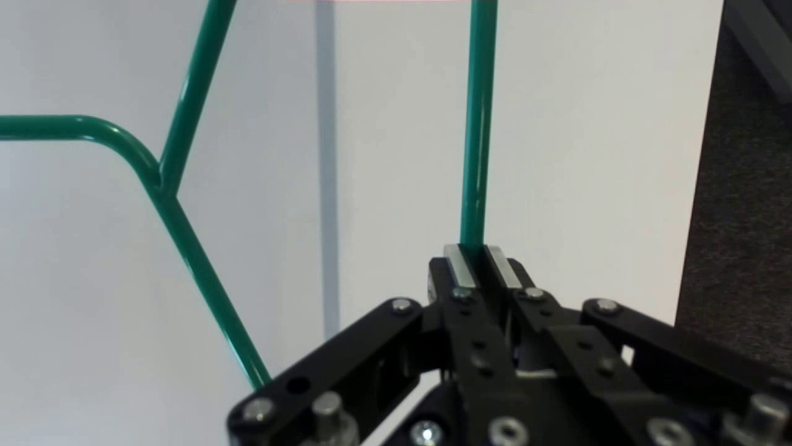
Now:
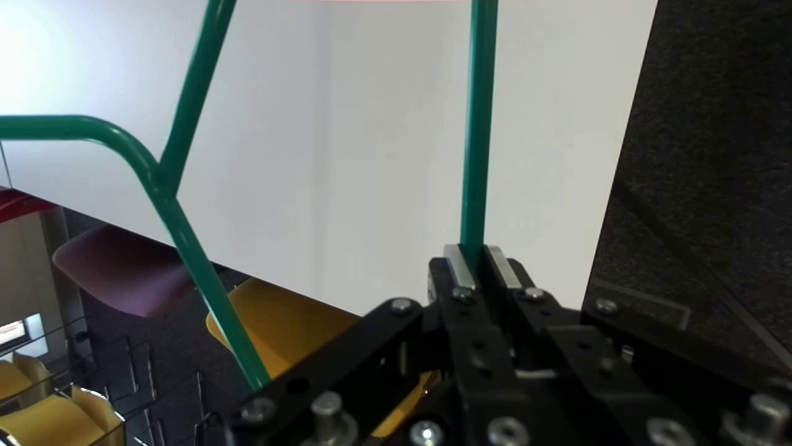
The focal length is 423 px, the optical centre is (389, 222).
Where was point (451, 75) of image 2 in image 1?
[345, 73]
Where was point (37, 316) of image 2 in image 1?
out of view
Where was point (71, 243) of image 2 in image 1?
out of view
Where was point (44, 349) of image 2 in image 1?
out of view
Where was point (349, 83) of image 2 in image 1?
[126, 110]
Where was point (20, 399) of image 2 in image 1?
out of view
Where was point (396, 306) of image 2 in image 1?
on the gripper
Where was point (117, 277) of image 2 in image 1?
out of view
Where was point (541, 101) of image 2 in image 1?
[534, 105]
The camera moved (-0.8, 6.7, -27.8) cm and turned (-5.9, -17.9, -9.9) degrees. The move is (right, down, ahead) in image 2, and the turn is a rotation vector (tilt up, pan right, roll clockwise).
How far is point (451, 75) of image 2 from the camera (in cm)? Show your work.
Match in image 1: (345, 73)
Lens distortion: small
With the camera's turn undone = (345, 73) rotated by (5.9, 17.9, 9.9) degrees = (512, 23)
Shift in x = 512 − 451 = 61 px
Pixels from centre = 512 − 389 = 123 px
Depth = (focal length × move right − pixels from centre × move ahead) / shift = (423 × (-0.8) − 123 × (-27.8)) / 61 = (-338.4 − (-3419.4)) / 61 = 3081 / 61 = 50.5 cm
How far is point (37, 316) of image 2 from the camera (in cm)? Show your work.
Match in image 1: out of view, so can't triangulate
Estimated depth ≈ 299.2 cm
